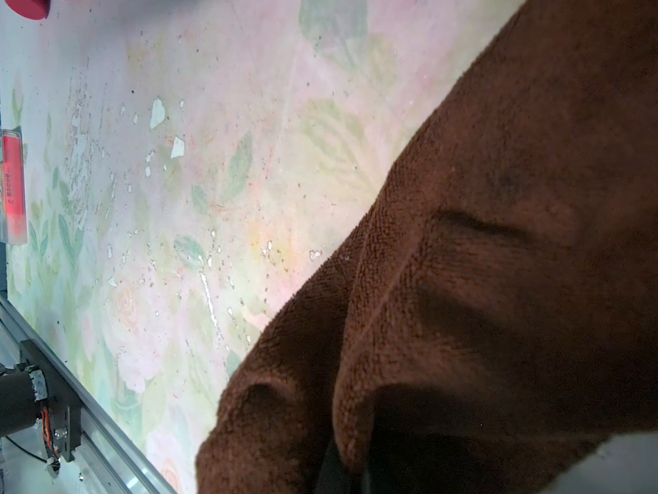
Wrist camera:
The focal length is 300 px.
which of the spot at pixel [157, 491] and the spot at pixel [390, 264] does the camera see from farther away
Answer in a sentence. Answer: The spot at pixel [157, 491] is more distant.
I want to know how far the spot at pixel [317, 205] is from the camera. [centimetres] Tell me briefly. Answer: Estimated at 13.6 centimetres.
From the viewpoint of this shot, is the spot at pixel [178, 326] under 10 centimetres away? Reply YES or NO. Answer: NO.
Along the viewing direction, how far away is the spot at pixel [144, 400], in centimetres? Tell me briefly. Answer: About 24.2 centimetres from the camera.
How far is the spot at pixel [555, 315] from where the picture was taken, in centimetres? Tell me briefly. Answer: About 7.1 centimetres from the camera.
